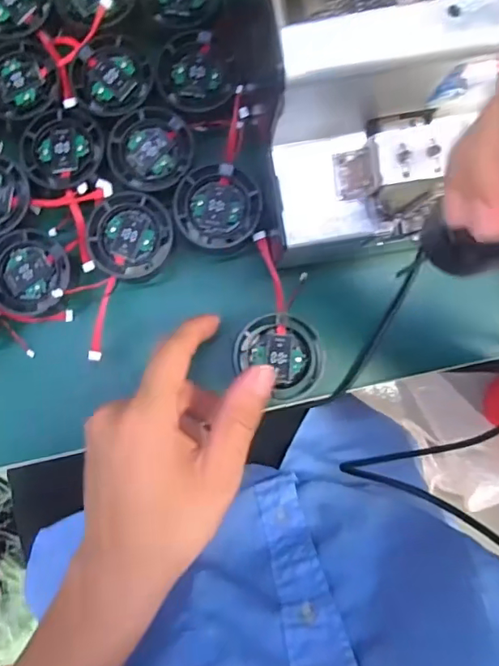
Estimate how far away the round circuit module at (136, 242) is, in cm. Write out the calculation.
Edge pixels: (130, 192), (130, 281)
True span ≈ 5.6 cm
Apparent span = 281 - 192 = 89 px
Focal length ≈ 520 px
Depth = focal length * true span / apparent span = 520 * 5.6 / 89 = 32.7 cm
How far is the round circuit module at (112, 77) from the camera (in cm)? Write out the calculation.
Edge pixels: (112, 35), (112, 119)
True span ≈ 5.3 cm
Apparent span = 119 - 35 = 84 px
Depth = focal length * true span / apparent span = 520 * 5.3 / 84 = 32.8 cm
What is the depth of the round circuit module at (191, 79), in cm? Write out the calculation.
Edge pixels: (200, 32), (200, 116)
True span ≈ 5.3 cm
Apparent span = 116 - 32 = 84 px
Depth = focal length * true span / apparent span = 520 * 5.3 / 84 = 32.8 cm
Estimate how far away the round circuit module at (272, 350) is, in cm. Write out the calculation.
Edge pixels: (233, 358), (321, 358)
True span ≈ 5.2 cm
Apparent span = 321 - 233 = 88 px
Depth = focal length * true span / apparent span = 520 * 5.2 / 88 = 30.7 cm
